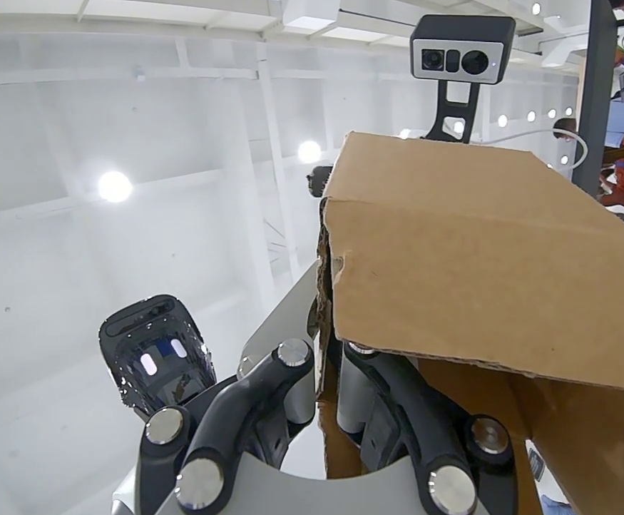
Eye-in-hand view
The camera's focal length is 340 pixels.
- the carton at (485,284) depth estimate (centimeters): 8.8
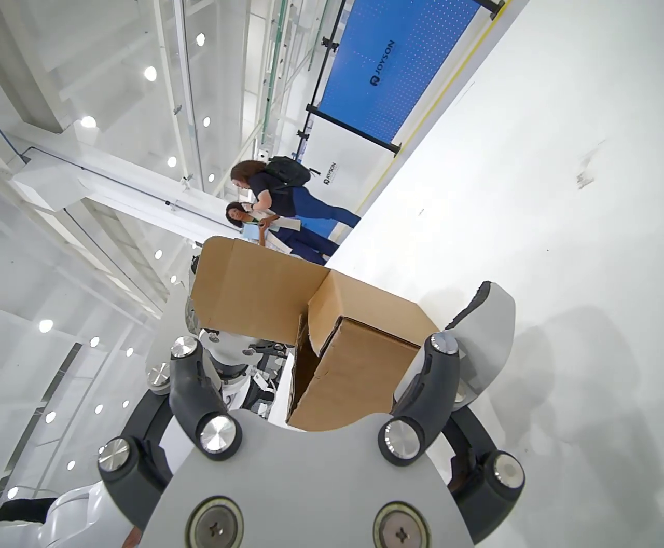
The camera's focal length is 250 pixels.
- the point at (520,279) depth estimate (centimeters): 12.6
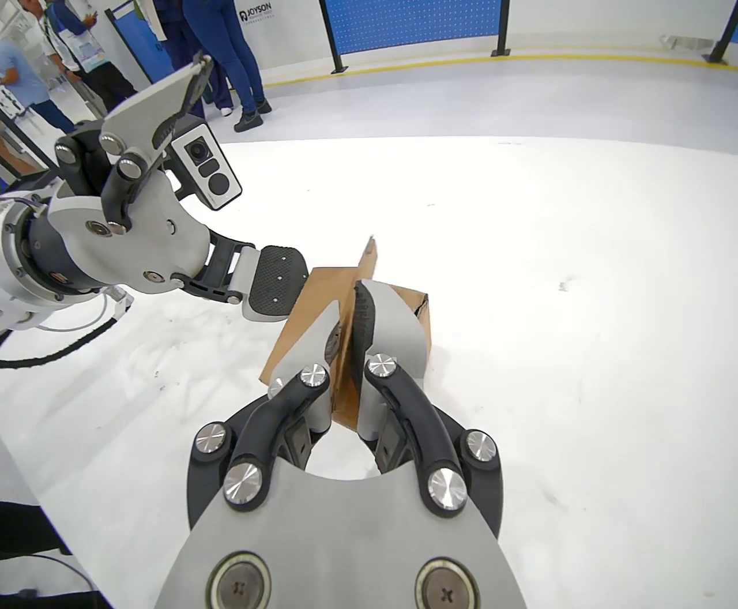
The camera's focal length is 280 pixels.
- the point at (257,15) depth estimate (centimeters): 241.8
